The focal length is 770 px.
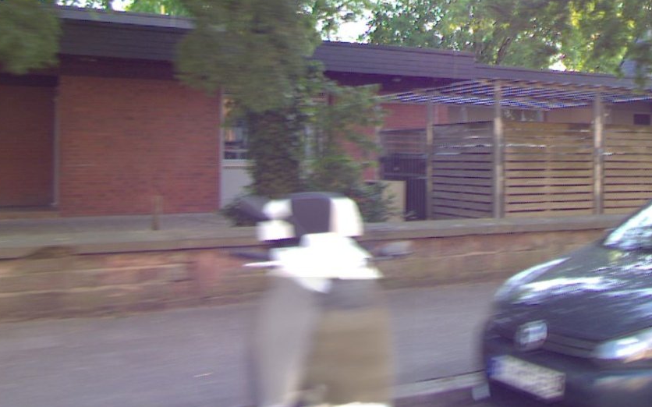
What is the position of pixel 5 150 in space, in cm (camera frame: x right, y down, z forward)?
(-746, -125, 1888)

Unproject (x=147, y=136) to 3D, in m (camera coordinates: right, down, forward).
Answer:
(-3.87, -1.44, 17.17)

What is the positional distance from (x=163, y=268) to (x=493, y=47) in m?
42.8

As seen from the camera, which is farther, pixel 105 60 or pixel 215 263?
pixel 105 60

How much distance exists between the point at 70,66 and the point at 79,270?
1117cm

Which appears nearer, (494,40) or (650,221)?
(650,221)

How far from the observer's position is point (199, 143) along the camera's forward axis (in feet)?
57.8

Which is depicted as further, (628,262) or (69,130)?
(69,130)

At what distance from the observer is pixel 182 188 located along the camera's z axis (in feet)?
57.7

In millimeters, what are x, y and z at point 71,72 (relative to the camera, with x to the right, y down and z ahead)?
(-5260, -2664, 16484)

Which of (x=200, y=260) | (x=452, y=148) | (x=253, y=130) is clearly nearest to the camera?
(x=200, y=260)

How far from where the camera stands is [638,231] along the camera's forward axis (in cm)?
466

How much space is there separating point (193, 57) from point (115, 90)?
30.3ft

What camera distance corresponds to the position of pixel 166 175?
17.4 meters

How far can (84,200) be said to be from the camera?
55.0 ft

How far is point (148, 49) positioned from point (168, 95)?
136 centimetres

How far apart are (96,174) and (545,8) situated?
9834mm

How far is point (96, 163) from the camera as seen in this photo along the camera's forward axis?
16814mm

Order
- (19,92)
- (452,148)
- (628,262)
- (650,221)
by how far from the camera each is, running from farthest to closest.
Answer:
(19,92), (452,148), (650,221), (628,262)

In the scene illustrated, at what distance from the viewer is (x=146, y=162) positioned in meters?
17.2

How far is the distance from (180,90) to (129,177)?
2123mm

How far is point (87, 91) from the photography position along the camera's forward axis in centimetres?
1661

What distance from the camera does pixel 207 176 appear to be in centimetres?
1779
